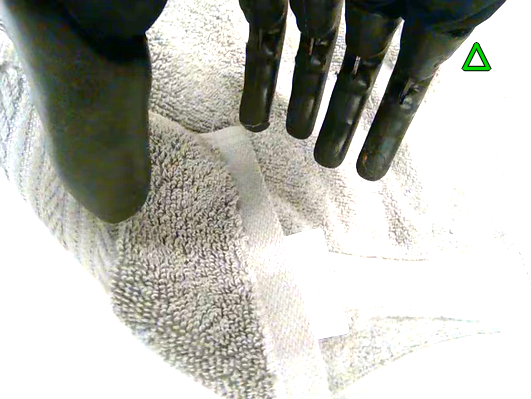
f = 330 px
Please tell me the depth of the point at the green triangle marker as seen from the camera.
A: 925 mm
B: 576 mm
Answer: B
